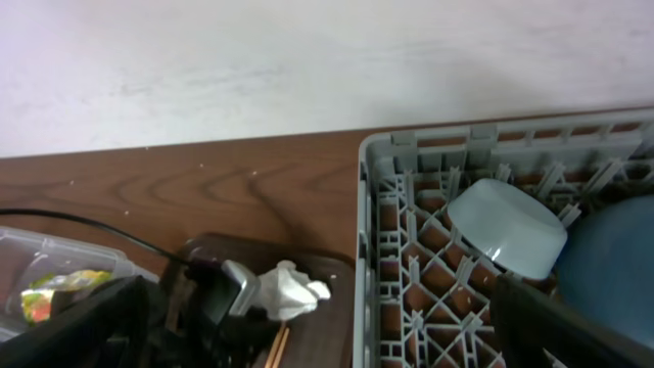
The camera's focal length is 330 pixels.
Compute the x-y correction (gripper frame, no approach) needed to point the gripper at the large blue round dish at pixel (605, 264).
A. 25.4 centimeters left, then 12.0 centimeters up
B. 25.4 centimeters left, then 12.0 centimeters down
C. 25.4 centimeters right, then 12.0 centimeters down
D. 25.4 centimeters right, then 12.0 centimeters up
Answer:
C
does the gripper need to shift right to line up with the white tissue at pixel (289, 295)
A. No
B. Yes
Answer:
A
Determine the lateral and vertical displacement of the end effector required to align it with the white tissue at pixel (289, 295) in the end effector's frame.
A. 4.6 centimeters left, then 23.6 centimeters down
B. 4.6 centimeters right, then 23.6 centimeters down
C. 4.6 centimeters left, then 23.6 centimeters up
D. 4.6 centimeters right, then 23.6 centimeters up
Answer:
A
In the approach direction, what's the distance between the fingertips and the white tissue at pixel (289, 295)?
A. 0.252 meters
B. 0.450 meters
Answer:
A
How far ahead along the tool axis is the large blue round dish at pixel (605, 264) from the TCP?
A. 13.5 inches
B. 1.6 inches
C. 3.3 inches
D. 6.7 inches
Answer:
D
